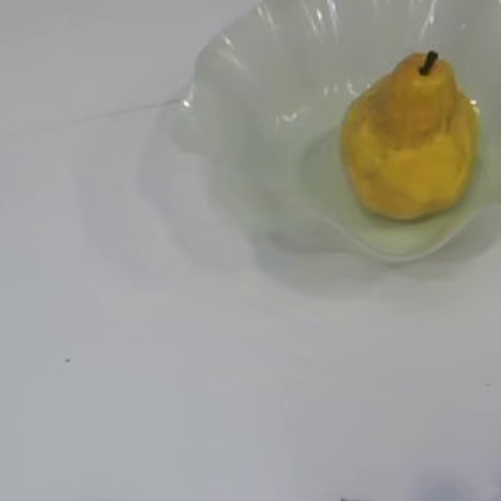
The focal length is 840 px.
To push the yellow pear off the farther of the photo's left and right edges, which side of it do I poke, right or left?

Right.

Gust hitting the yellow pear on its outward-facing side: would it move left or right in the photo?

Left.

